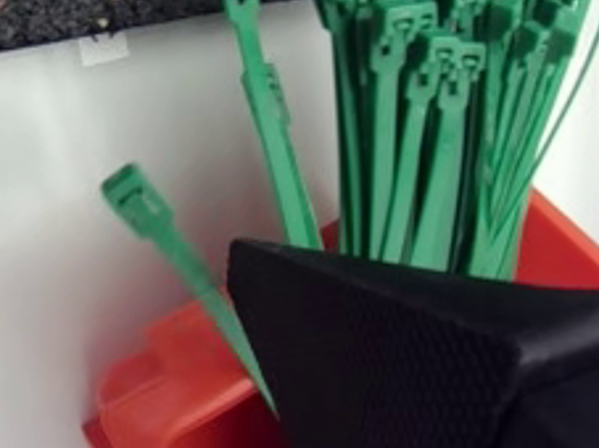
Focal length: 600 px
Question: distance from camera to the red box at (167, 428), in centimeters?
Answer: 12.1cm

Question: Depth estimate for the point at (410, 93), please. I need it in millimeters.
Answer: 114mm

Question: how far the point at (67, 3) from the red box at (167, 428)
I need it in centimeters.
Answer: 10.7cm

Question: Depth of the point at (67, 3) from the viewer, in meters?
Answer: 0.137m

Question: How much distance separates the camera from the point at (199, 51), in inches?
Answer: 7.0in

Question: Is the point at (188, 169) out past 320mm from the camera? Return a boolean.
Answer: false

